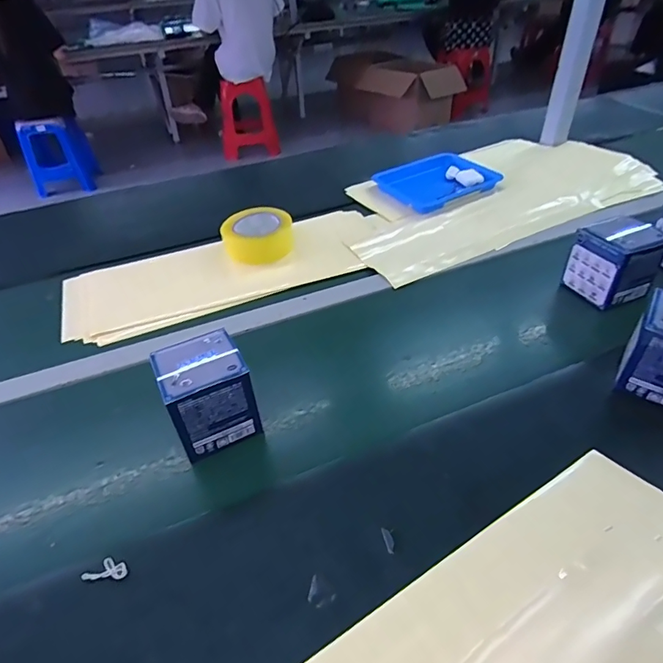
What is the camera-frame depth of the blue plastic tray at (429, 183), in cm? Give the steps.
Opposite edges: (372, 179), (502, 175)
Physical size across the line of sight ≈ 26.3 cm
Size in pixels = √((502 − 372)² + (179 − 175)²) = 130 px
Focal length ≈ 450 px
Distance = focal length × physical size / size in pixels = 450 × 26.3 / 130 = 91.0 cm
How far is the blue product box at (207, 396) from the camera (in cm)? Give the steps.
Opposite edges: (187, 340), (233, 444)
Physical size across the line of sight ≈ 11.8 cm
Size in pixels = √((233 − 187)² + (444 − 340)²) = 114 px
Distance = focal length × physical size / size in pixels = 450 × 11.8 / 114 = 46.6 cm
